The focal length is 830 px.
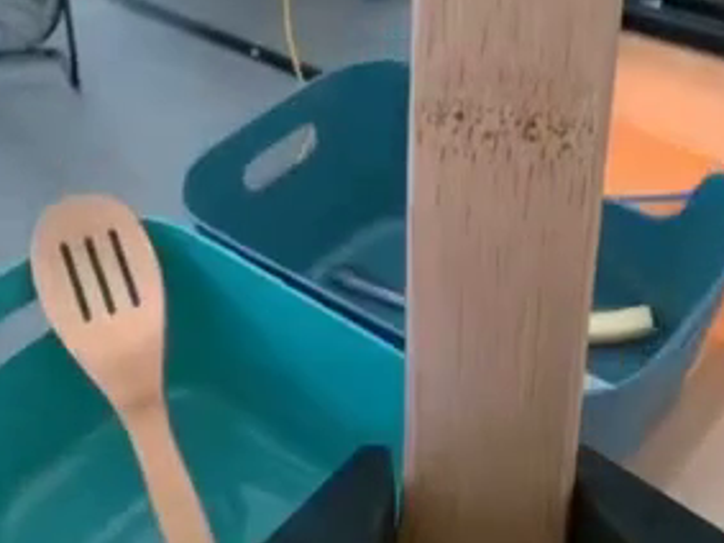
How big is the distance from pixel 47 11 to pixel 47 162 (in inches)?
20.95

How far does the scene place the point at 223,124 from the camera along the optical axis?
2255mm

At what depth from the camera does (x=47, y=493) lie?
0.452 meters

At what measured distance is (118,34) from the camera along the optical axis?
106.51 inches

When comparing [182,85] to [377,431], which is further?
[182,85]

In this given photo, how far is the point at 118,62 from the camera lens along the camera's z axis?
2563mm

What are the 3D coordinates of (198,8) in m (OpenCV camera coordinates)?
(-0.523, -0.837, 2.777)

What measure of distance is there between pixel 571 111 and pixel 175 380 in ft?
1.390

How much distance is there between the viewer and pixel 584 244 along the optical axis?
3.32 inches

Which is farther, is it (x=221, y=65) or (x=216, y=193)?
(x=221, y=65)

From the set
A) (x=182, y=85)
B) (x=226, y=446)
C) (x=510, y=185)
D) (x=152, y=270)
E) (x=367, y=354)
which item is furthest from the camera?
(x=182, y=85)

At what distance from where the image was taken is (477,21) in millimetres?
83

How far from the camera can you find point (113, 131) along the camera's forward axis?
89.95 inches

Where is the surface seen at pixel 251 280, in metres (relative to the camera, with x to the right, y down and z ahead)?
(-0.050, 0.005, 0.388)

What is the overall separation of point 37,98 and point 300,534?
102.20 inches

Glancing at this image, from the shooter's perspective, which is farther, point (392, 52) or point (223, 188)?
point (392, 52)

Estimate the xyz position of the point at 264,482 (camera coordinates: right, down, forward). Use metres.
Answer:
(-0.052, 0.113, 0.438)

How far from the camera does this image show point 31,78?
254.5 cm

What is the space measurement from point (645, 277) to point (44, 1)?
2.369 m

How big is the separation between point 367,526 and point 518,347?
0.024m

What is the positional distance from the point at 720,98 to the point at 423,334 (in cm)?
58.5

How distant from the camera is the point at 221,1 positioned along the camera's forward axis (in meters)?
2.808

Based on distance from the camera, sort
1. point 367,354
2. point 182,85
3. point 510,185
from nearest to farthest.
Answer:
point 510,185 → point 367,354 → point 182,85
